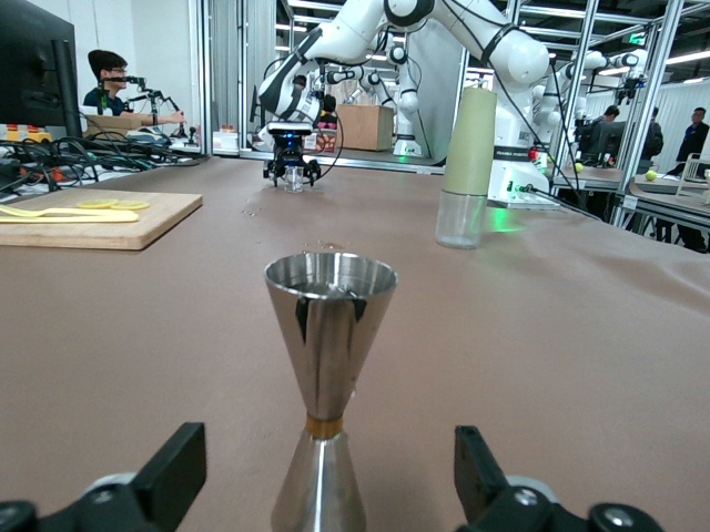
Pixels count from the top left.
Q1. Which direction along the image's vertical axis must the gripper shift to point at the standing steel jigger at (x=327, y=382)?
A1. up

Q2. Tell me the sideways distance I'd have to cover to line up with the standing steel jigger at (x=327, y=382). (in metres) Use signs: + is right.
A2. -0.001

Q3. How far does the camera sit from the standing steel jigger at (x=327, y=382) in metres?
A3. 0.157

